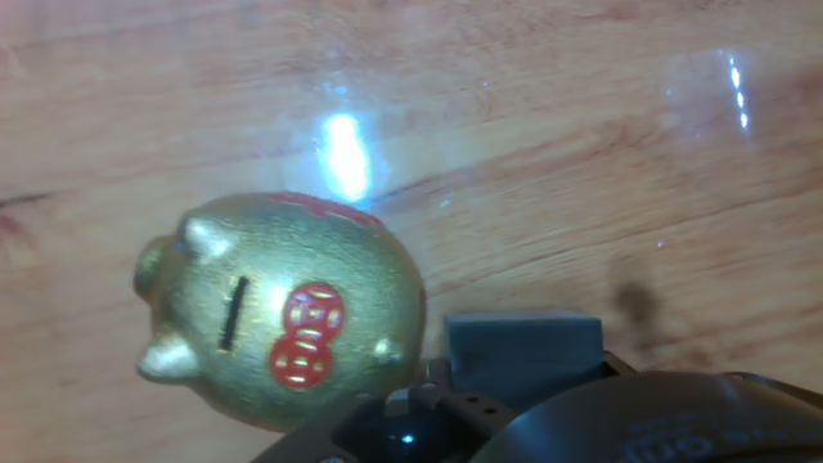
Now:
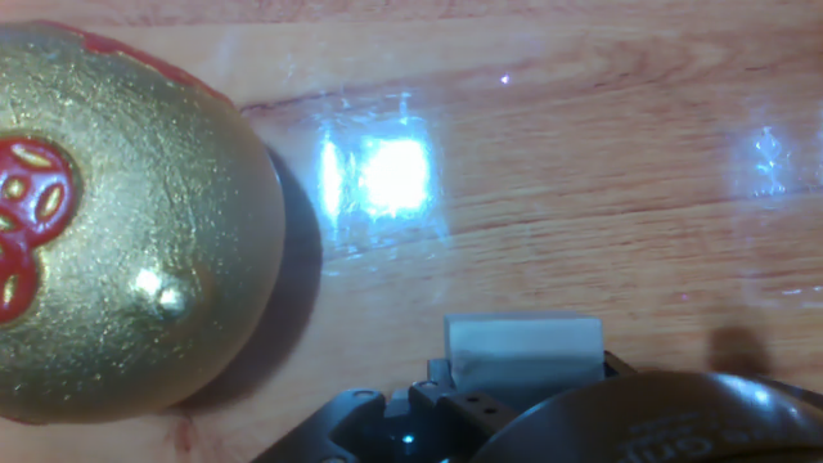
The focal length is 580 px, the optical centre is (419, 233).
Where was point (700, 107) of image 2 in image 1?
[664, 159]
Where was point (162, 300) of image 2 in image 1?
[391, 357]
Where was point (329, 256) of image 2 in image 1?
[432, 294]
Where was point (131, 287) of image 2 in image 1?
[374, 353]
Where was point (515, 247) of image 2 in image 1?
[553, 270]
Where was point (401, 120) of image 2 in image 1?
[466, 195]
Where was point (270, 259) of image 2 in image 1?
[421, 314]
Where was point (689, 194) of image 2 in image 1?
[664, 219]
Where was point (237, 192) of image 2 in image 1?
[406, 283]
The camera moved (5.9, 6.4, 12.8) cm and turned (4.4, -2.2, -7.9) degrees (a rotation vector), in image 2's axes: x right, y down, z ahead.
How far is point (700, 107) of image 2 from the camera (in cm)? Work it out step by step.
Same point in image 1: (664, 159)
Lens distortion: small
Corrected for the turn = (664, 159) rotated by (-4.4, 2.2, 7.9) degrees = (694, 239)
Shift in y = 239 − 107 = 132 px
Pixels from centre = 239 − 233 = 6 px
Depth = (focal length × move down − pixels from centre × move ahead) / shift = (580 × 6.4 − 6 × 12.8) / 132 = (3712 − 76.8) / 132 = 3635.2 / 132 = 27.5 cm
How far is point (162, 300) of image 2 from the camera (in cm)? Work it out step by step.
Same point in image 1: (391, 357)
Lens distortion: small
Corrected for the turn = (391, 357) rotated by (-4.4, 2.2, 7.9) degrees = (393, 400)
Shift in x = 393 − 162 = 231 px
Pixels from centre = 393 − 419 = -26 px
Depth = (focal length × move right − pixels from centre × move ahead) / shift = (580 × 5.9 − (-26) × 12.8) / 231 = (3422 − (-332.8)) / 231 = 3754.8 / 231 = 16.3 cm
